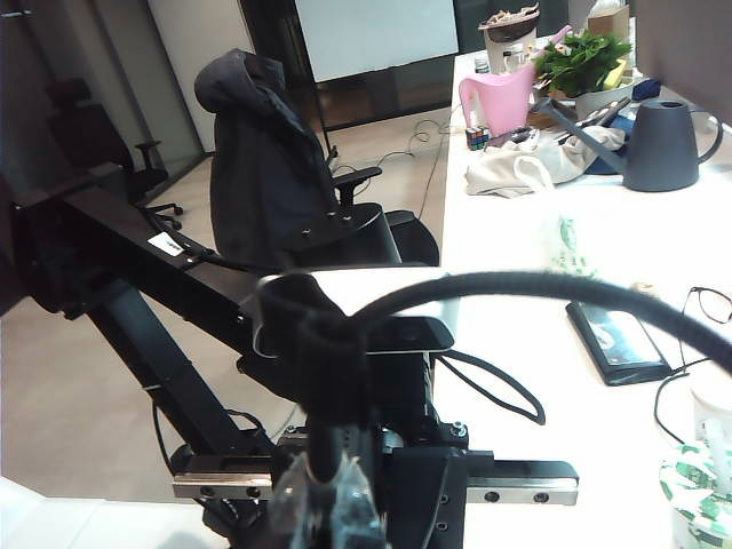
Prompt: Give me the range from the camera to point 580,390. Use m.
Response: 0.67 m

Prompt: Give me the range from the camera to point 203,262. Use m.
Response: 0.38 m

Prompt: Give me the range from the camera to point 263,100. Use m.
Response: 1.45 m

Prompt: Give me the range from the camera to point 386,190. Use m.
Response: 3.60 m

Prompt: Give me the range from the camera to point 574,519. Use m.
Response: 0.52 m

